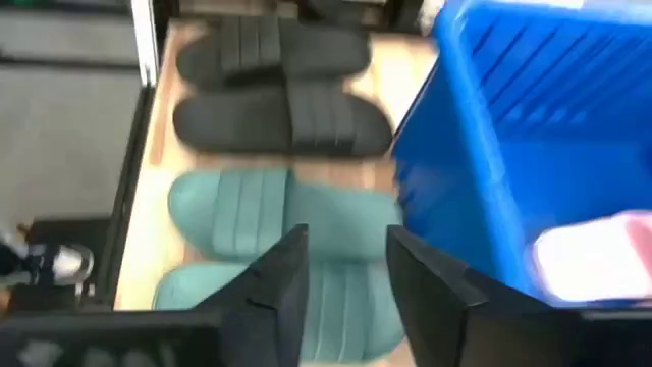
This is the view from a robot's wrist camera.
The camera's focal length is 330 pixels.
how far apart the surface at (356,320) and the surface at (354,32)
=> ~416 millimeters
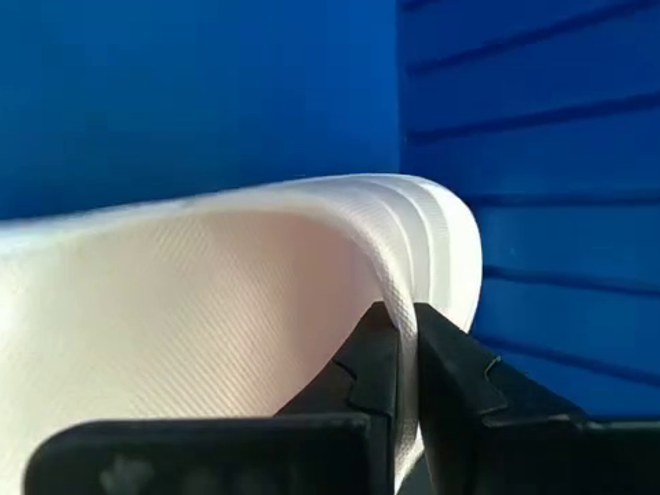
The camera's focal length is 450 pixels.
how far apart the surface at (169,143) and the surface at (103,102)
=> ~22 millimeters
